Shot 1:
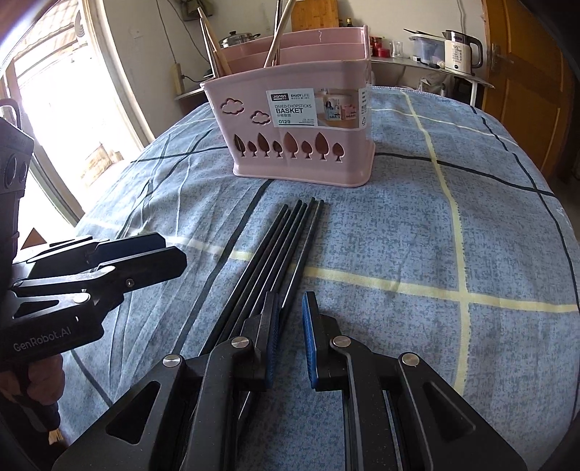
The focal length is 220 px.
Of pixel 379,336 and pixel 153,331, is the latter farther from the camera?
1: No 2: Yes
2

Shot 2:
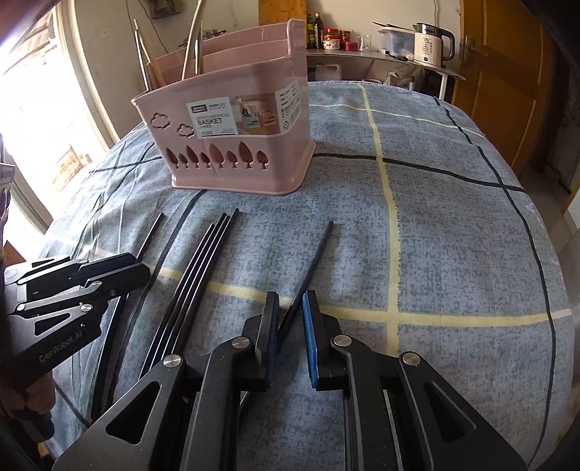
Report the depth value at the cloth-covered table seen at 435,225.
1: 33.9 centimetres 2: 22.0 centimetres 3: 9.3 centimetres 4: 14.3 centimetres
4

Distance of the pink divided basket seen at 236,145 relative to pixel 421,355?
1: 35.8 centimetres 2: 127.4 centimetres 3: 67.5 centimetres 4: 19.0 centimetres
4

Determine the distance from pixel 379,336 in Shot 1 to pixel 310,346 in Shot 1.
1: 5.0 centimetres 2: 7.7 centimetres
1

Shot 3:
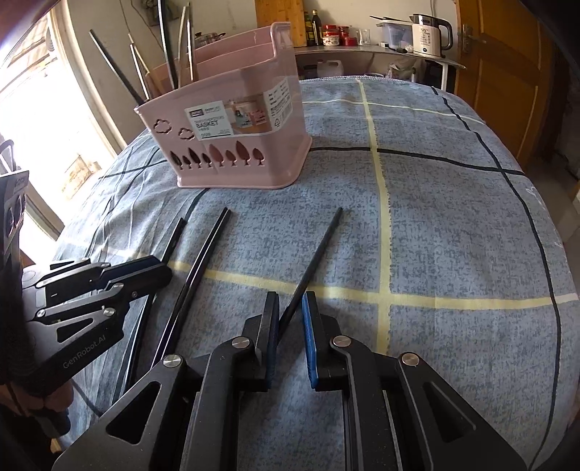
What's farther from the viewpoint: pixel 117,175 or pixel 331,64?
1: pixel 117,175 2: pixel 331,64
2

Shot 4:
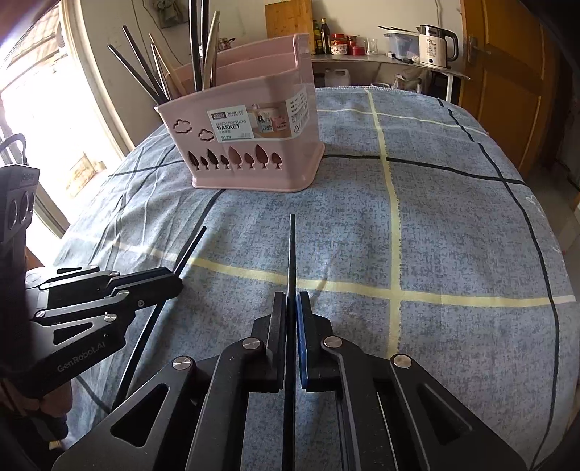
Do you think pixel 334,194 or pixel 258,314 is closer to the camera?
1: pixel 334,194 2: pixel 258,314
2

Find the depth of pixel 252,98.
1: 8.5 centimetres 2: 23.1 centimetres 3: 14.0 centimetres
3

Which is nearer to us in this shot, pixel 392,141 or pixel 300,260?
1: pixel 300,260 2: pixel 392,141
1

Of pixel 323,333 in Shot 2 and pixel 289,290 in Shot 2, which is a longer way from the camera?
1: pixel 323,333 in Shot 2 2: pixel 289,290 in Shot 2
2

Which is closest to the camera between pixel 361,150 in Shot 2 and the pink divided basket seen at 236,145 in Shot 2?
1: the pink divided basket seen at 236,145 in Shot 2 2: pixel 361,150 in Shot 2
1

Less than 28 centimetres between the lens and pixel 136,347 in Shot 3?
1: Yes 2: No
1

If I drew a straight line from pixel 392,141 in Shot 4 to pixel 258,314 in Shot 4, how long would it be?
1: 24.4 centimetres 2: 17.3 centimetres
1

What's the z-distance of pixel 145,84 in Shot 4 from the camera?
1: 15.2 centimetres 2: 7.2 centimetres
1

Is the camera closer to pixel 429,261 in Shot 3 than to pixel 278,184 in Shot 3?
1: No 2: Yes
2

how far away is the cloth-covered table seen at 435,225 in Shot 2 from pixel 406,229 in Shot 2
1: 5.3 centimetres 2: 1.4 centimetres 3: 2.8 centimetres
3

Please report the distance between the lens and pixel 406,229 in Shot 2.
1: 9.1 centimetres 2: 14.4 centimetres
2

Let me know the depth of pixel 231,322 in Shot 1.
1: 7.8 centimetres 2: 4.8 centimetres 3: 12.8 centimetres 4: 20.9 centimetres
3

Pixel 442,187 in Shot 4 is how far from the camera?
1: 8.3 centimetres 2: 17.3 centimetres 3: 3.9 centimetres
2

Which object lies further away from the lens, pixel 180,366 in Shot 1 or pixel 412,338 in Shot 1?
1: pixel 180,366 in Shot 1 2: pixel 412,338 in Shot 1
2

